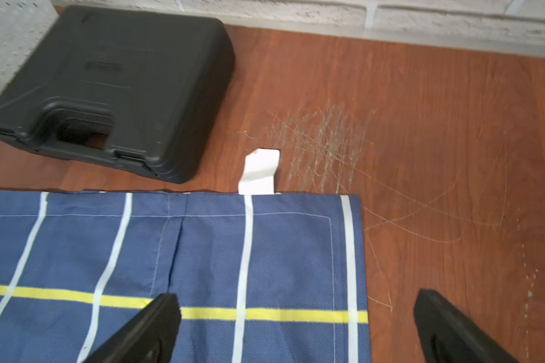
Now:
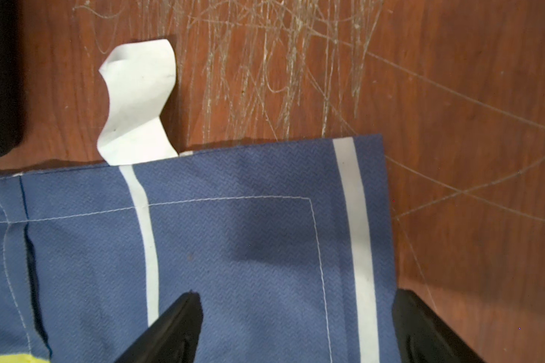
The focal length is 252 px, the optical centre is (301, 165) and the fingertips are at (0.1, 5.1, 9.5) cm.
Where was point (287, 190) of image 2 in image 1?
[320, 213]
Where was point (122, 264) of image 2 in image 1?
[230, 244]
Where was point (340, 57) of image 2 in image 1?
[344, 167]
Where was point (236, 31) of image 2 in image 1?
[306, 152]
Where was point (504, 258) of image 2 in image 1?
[406, 250]
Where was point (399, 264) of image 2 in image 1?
[365, 250]
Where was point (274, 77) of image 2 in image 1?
[319, 170]
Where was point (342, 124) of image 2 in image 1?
[344, 191]
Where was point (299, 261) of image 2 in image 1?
[322, 244]
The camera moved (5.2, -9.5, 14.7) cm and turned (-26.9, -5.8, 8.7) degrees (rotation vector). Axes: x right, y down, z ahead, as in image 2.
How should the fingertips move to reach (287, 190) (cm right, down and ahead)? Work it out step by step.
Match in image 1: (320, 213)
Lens distortion: small
Without the rotation = (320, 213) rotated by (26.9, 5.8, -8.7) degrees = (345, 87)
Parallax in y = 87 - 190 = -103 px
Pixels from centre = 87 - 165 = -78 px
Depth = (focal length × move down - pixels from centre × move ahead) / parallax = (252 × (-9.5) - (-78) × 14.7) / (-103) = (-2394 - (-1146.6)) / (-103) = -1247.4 / (-103) = 12.1 cm
Right of the camera = (x - centre x) × depth / focal length = (287 - 301) × 12.1 / 252 = -0.7 cm
Down from the camera = (y - centre y) × depth / focal length = (190 - 165) × 12.1 / 252 = 1.2 cm
From the fingertips = (right, down, depth) - fingertips = (-0.7, 1.2, 12.1) - (0.1, 5.1, 9.5) = (-0.8, -3.9, 2.6) cm
Is that point where the fingertips would close? no
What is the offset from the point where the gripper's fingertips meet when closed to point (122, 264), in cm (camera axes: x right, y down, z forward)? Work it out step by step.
Match in image 1: (230, 244)
Lens distortion: small
Without the rotation = (230, 244) rotated by (26.9, 5.8, -8.7) degrees = (263, 130)
Parallax in x = 263 - 122 = 141 px
Pixels from centre = 263 - 301 = -38 px
Depth = (focal length × move right - pixels from centre × move ahead) / parallax = (252 × 5.2 - (-38) × 14.7) / 141 = (1310.4 - (-558.6)) / 141 = 1869 / 141 = 13.3 cm
Right of the camera ≈ -9.4 cm
Down from the camera ≈ 4.9 cm
From the fingertips = (right, down, depth) - fingertips = (-9.4, 4.9, 13.3) - (0.1, 5.1, 9.5) = (-9.5, -0.2, 3.8) cm
Is that point where the fingertips would close? no
